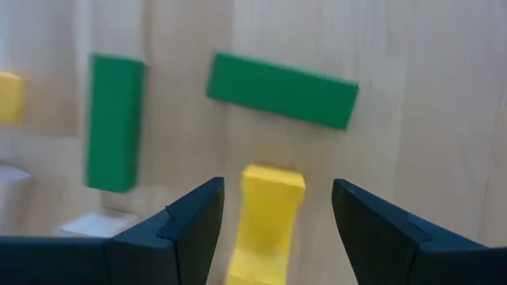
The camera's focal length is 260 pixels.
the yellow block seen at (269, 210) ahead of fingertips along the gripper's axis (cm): 1.7
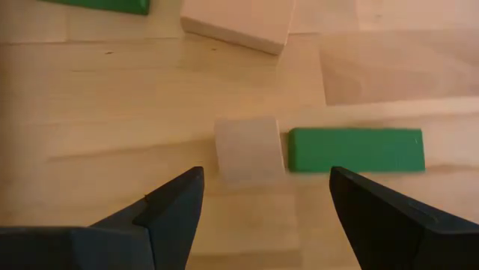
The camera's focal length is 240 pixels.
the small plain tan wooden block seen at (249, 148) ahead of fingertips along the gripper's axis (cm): 2.7
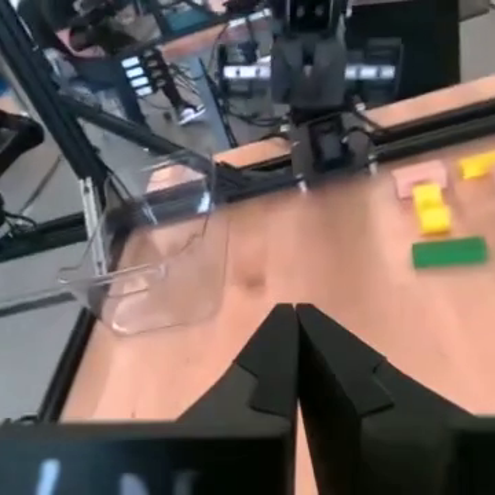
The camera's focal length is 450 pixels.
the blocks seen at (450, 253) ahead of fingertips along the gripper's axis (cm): 33.9
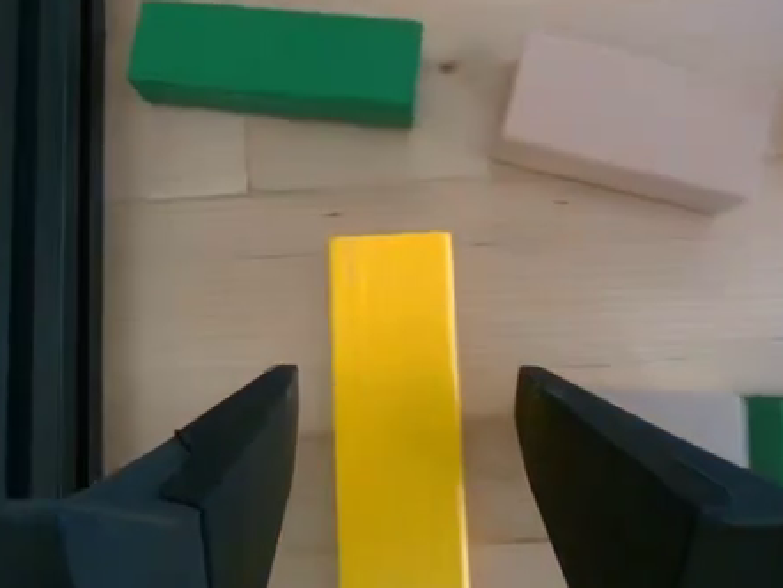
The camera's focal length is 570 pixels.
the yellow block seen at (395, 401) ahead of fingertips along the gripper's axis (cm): 2.6
